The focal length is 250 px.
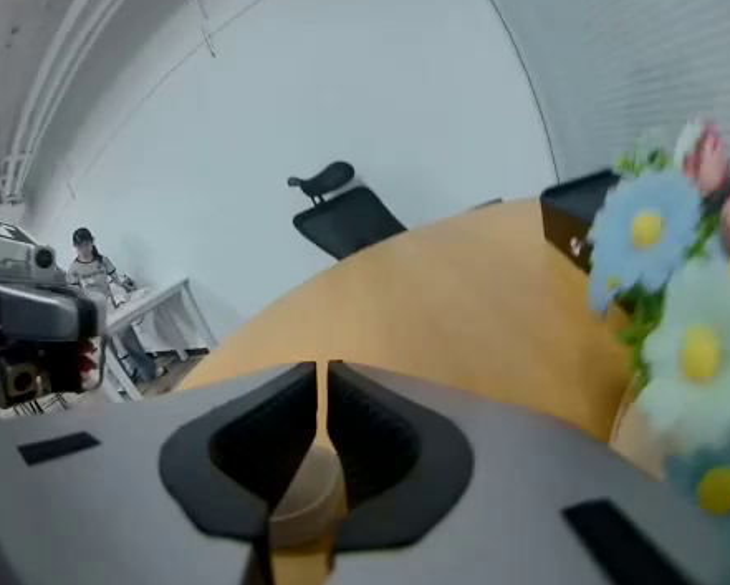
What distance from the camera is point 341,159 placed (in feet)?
3.87

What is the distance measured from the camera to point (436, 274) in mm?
434

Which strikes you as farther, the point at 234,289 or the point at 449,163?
the point at 234,289

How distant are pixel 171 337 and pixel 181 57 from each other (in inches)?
96.01

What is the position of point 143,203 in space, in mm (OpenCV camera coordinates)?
(-1785, -658, 1456)

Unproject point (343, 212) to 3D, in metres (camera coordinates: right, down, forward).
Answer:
(-0.094, -0.362, 1.104)

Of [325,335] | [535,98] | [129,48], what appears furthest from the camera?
[129,48]

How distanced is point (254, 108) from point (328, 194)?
0.71 m

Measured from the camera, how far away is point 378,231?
1137 mm

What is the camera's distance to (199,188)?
1.34 metres

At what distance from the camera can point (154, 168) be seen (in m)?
1.30

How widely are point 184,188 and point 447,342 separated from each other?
1.87 metres

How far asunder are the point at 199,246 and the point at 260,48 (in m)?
1.39

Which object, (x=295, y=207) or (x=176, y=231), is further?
(x=176, y=231)

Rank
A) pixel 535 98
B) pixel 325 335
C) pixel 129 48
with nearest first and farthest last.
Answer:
pixel 325 335
pixel 535 98
pixel 129 48

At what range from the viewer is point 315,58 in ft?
3.03

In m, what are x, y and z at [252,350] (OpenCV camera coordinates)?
(-0.190, 0.106, 0.409)

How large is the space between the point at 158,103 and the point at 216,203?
2.998 feet

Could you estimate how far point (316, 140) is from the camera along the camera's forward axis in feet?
3.75

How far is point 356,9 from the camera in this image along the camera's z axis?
76.6cm

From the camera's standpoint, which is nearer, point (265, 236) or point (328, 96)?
point (328, 96)

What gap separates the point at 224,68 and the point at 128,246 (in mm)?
1834

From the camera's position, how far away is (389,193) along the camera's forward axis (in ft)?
4.02
